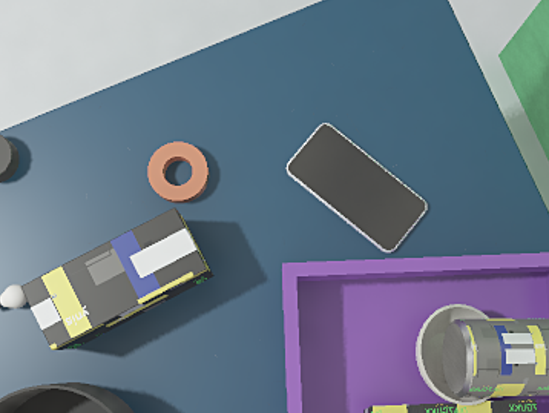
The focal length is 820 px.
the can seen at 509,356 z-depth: 740 millimeters
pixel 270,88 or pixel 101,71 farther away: pixel 101,71
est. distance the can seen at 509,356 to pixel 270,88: 389 millimeters
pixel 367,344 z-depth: 866 millimeters
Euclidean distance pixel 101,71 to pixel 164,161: 801 millimeters
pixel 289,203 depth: 894 millimeters
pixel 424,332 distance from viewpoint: 815 millimeters
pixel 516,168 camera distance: 899 millimeters
